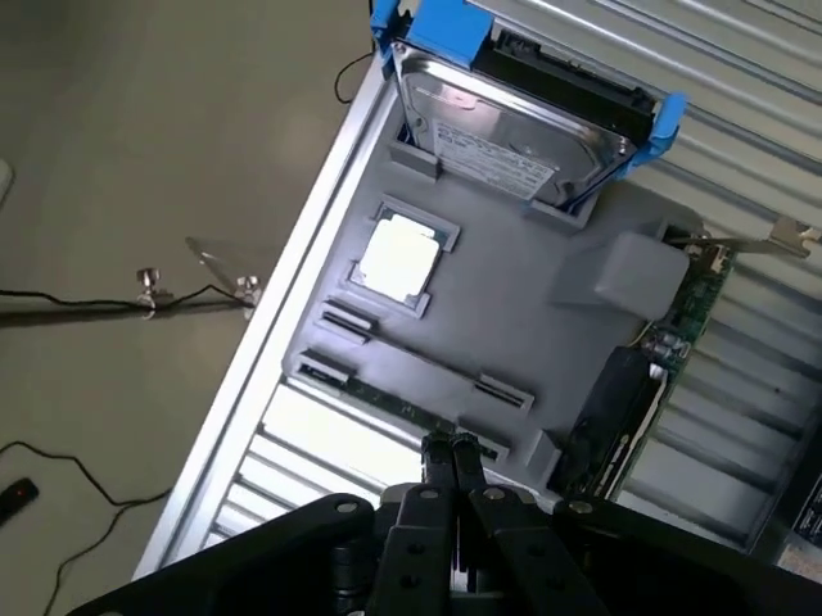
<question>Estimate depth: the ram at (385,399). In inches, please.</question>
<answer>12.7</answer>
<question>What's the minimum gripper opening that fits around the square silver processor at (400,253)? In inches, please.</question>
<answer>1.7</answer>
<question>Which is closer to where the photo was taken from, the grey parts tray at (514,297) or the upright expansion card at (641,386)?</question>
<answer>upright expansion card</answer>
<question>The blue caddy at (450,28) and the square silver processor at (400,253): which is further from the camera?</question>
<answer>square silver processor</answer>
